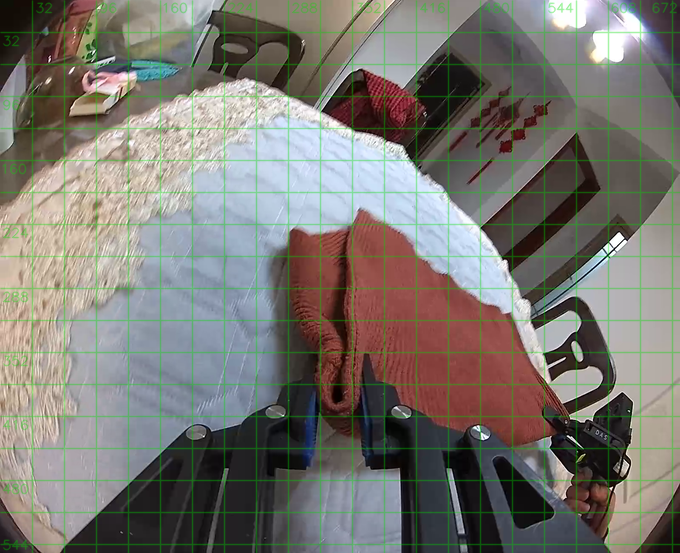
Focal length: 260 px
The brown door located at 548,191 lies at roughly 208.3 centimeters from the camera.
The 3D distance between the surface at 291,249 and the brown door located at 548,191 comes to 329.7 centimeters.
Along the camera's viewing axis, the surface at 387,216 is 31.7 centimeters out.
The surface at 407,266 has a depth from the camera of 24.9 centimeters.
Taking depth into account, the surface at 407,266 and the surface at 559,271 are 305.7 centimeters apart.
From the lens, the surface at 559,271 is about 212.3 centimeters away.
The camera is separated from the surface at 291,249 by 17.3 centimeters.
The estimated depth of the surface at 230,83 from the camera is 38.1 centimeters.
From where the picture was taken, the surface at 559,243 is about 213.3 centimeters away.
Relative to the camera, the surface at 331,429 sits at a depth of 12.5 centimeters.
